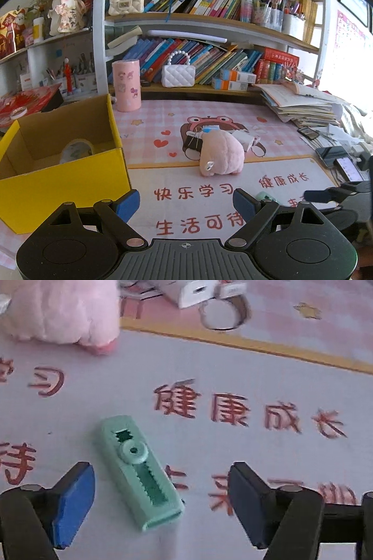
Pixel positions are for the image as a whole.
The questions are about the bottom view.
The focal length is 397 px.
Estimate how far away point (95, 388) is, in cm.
25.4
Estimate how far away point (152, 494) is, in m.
0.195
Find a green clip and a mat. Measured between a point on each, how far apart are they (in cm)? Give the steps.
Green clip: pixel (141, 474), depth ≈ 20.2 cm
Mat: pixel (79, 406), depth ≈ 24.2 cm
Offset in the image plane ≈ 5.1 cm
Depth offset = 24.2 − 20.2 = 4.0 cm
Straight-line distance = √(offset in the image plane² + depth offset²) = √(5.1² + 4.0²) = 6.5 cm
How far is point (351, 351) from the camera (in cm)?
32.6
